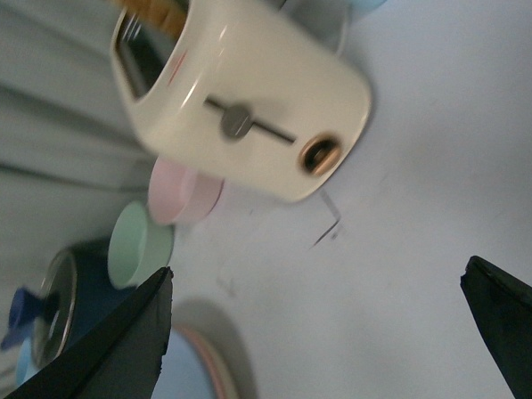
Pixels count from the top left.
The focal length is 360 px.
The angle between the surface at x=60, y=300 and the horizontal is 6°.
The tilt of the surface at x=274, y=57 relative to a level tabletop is 88°.
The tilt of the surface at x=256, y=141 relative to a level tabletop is 87°.
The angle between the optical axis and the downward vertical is 49°.
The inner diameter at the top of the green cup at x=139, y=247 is 105 mm.
